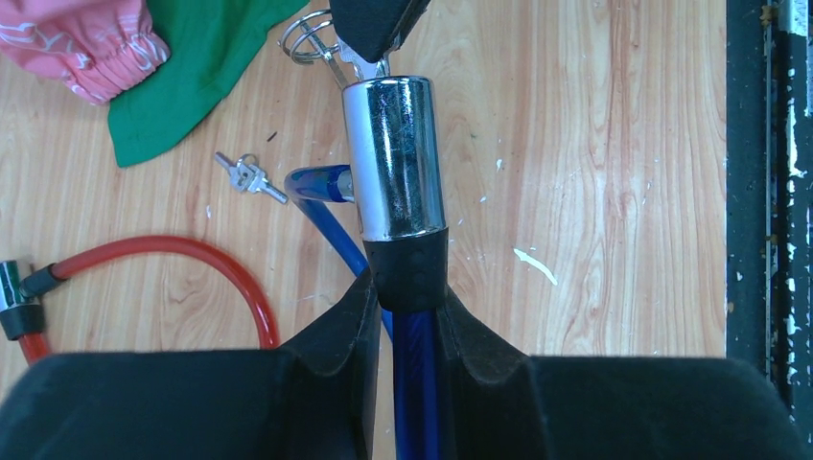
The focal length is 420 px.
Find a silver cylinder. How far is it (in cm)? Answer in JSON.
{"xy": [387, 103], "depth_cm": 10.1}
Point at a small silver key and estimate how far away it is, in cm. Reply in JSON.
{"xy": [246, 174], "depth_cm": 30.4}
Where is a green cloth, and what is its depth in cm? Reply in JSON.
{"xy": [213, 31], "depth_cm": 31.4}
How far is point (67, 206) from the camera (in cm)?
33.8
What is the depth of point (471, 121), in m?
0.284
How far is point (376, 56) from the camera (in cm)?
10.1
